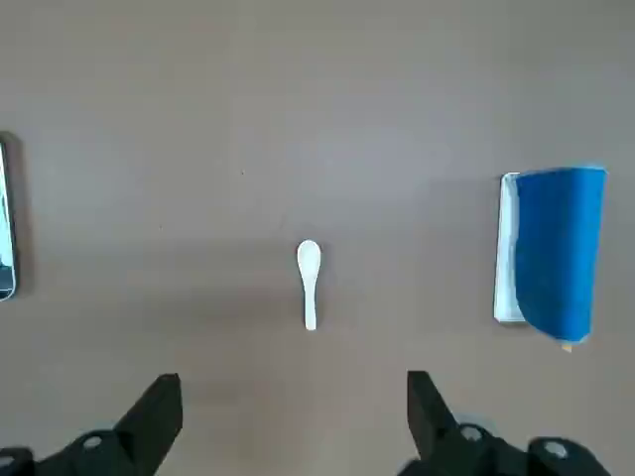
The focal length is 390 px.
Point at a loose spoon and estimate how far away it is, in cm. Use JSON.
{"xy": [309, 282], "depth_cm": 60.4}
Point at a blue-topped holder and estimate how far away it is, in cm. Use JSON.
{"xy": [556, 253], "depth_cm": 52.0}
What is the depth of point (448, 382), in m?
0.635
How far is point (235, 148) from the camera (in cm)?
59.5
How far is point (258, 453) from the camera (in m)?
0.644
